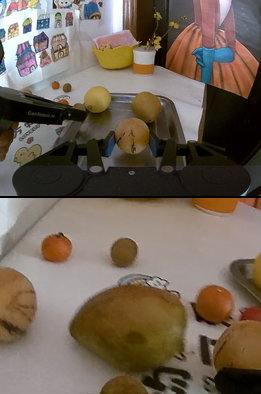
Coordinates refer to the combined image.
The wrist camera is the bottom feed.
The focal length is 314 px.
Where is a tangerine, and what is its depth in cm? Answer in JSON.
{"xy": [57, 248], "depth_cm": 28.2}
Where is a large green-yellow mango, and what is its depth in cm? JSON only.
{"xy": [130, 327], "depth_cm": 17.0}
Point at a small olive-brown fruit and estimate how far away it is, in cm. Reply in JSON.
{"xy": [124, 252], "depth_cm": 29.1}
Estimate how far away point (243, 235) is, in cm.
42.9
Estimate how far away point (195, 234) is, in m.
0.393
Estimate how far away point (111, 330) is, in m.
0.174
